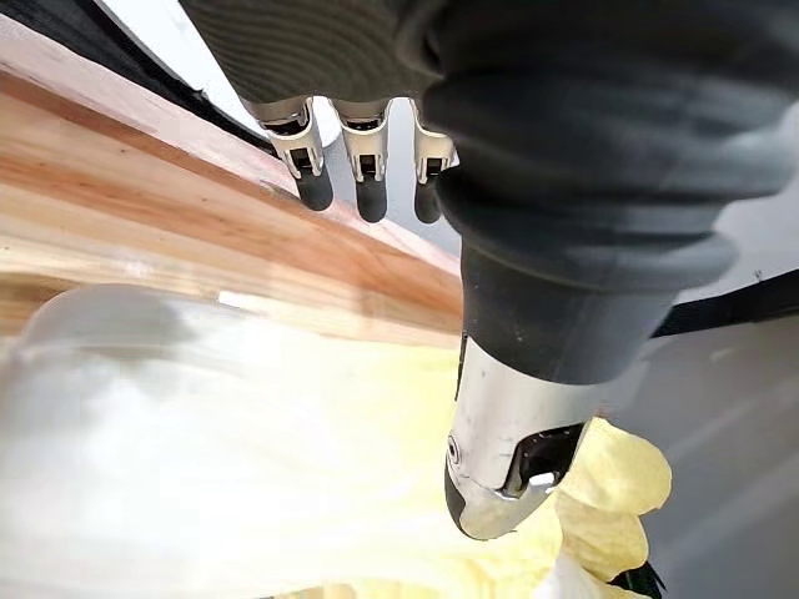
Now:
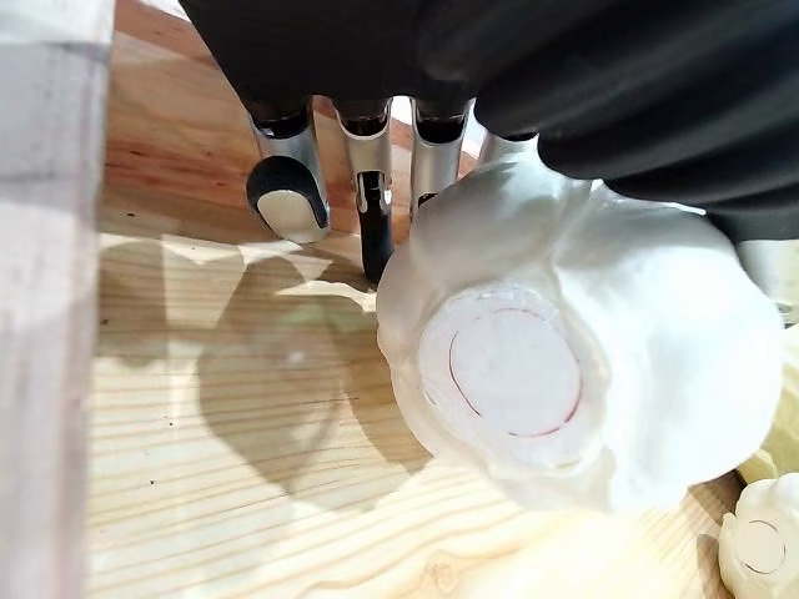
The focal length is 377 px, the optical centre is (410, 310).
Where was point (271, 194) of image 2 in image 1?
moved
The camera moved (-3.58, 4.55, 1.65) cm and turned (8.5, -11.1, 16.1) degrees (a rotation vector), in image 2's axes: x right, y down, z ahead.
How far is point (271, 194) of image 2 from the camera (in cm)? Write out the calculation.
Same point in image 1: it moved, so can't triangulate
Depth: about 10.3 cm
